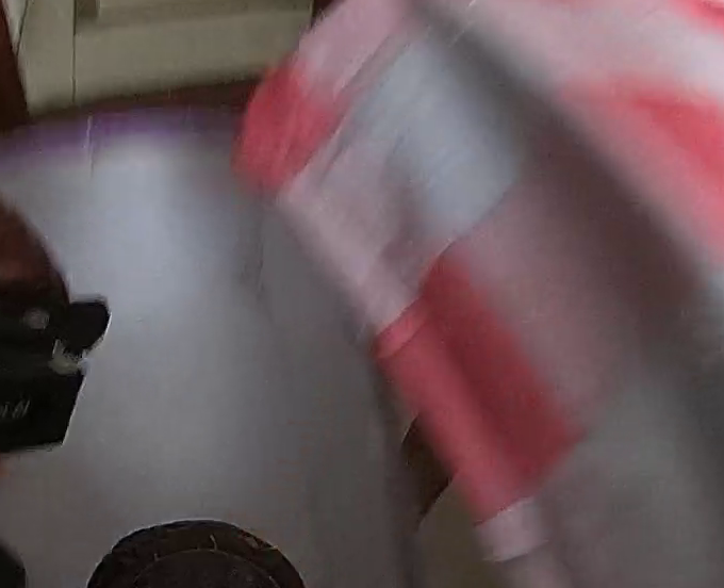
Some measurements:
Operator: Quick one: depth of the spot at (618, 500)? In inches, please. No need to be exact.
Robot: 5 in
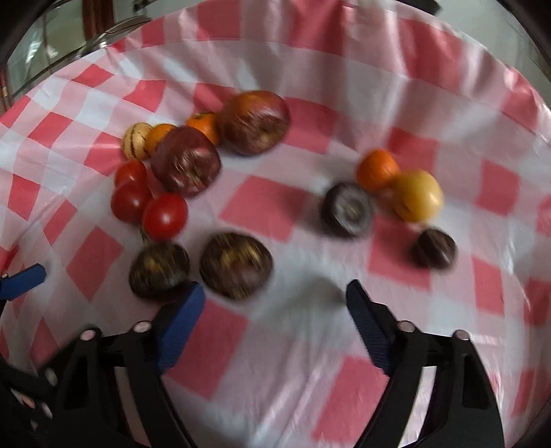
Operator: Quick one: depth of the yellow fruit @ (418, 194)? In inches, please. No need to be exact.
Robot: 5 in
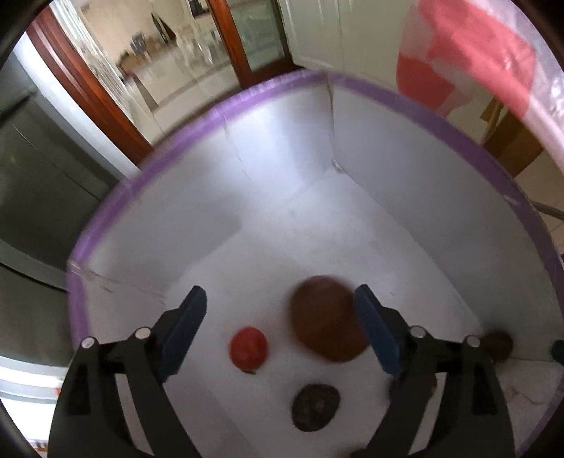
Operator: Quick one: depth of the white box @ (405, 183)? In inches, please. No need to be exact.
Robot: 6 in
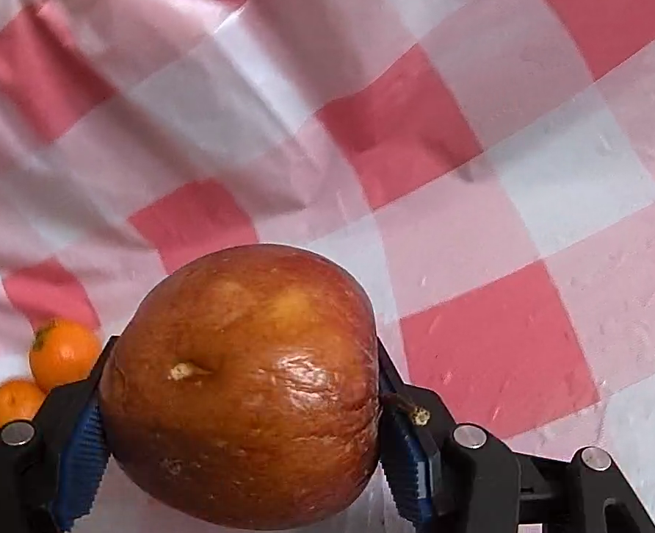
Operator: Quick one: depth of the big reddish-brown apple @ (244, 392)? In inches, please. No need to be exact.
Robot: 3 in
